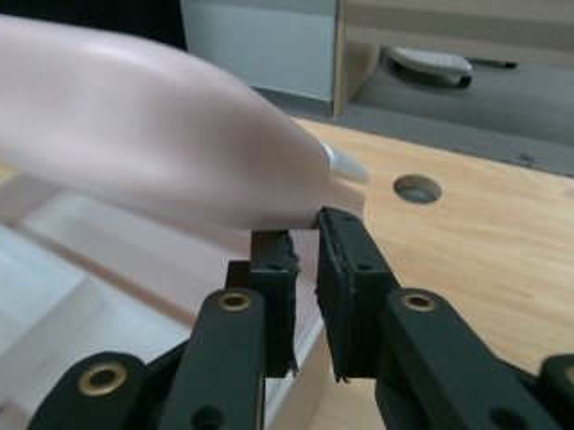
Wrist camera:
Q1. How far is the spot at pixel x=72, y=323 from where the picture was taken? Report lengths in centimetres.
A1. 18.6 cm.

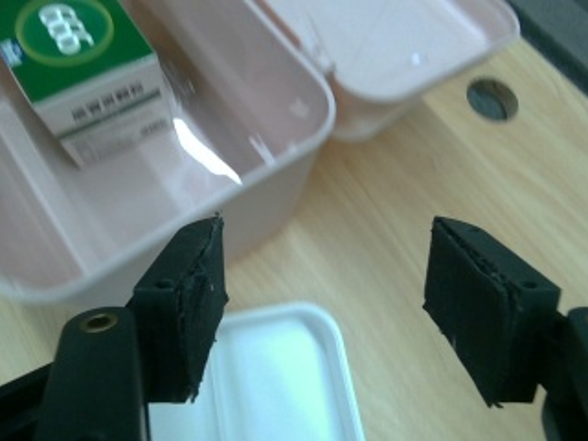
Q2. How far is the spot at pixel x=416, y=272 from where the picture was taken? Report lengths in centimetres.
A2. 29.3 cm.

